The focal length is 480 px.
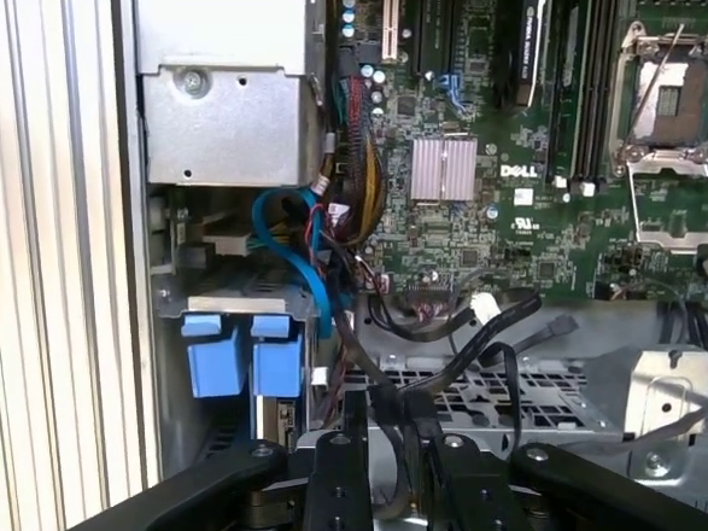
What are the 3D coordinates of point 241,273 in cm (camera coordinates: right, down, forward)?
(-6.1, 0.4, 25.8)

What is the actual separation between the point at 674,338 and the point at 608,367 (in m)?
0.117

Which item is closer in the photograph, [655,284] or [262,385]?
[262,385]

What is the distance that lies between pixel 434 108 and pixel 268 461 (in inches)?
10.95

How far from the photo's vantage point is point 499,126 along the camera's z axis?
331 millimetres

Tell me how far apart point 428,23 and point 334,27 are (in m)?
0.063

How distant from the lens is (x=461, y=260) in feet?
1.150

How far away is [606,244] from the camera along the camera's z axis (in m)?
0.351

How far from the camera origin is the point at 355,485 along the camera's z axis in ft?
0.309

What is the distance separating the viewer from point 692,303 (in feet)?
1.198

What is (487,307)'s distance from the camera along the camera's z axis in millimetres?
249

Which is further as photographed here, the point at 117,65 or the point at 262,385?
the point at 262,385

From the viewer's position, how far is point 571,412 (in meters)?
0.315

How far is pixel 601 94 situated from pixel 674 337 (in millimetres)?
203

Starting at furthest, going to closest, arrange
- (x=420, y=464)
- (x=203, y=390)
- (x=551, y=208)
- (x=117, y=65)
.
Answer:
1. (x=551, y=208)
2. (x=203, y=390)
3. (x=117, y=65)
4. (x=420, y=464)

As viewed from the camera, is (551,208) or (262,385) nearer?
(262,385)

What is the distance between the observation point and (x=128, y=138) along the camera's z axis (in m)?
0.186

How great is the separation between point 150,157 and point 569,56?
0.266 meters

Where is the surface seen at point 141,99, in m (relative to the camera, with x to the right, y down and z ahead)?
(-0.085, -0.067, 0.189)

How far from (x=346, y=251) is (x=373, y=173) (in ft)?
0.158

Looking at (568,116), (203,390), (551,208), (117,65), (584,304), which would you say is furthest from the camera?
(584,304)

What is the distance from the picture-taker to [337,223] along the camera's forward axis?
0.287 m

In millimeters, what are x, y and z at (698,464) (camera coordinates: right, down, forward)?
(213, 123, 297)
